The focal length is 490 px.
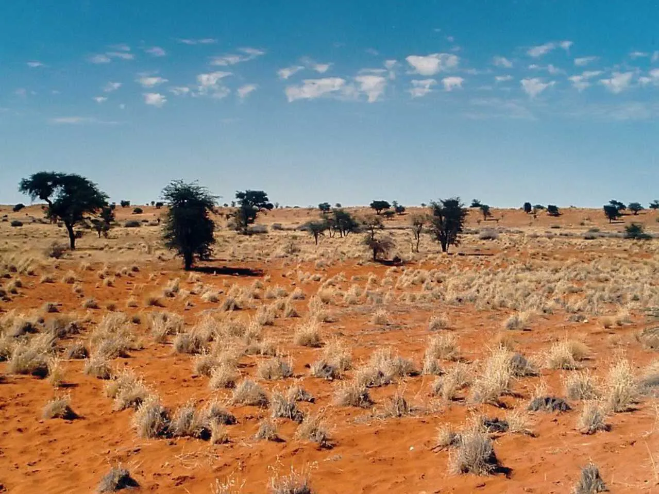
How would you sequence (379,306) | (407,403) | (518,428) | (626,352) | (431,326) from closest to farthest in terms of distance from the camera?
1. (518,428)
2. (407,403)
3. (626,352)
4. (431,326)
5. (379,306)

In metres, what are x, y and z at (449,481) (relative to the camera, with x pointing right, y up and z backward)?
(1.40, -2.75, -5.76)

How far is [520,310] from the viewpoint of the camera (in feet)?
59.8

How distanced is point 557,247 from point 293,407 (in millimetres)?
47868

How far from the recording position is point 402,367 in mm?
10359

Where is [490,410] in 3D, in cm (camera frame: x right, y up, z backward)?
(260, -265, -796)

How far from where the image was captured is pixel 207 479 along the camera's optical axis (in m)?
6.18

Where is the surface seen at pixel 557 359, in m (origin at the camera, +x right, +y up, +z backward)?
(4.77, -2.36, -10.26)

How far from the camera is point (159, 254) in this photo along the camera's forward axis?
4056 centimetres

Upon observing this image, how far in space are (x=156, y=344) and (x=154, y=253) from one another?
29.4m

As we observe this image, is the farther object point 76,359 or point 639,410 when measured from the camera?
point 76,359

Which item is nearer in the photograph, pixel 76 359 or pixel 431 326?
pixel 76 359

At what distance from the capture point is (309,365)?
1139 centimetres

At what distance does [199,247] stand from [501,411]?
1140 inches

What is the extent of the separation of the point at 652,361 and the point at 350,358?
623 centimetres

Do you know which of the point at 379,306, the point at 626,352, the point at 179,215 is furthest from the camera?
the point at 179,215

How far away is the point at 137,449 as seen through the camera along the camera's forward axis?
6980 mm

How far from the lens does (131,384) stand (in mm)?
9117

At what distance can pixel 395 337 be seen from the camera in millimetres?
14367

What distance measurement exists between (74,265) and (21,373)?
2141cm

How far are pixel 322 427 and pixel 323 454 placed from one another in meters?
0.52

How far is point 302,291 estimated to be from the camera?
2462cm

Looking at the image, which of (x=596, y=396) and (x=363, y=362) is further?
(x=363, y=362)
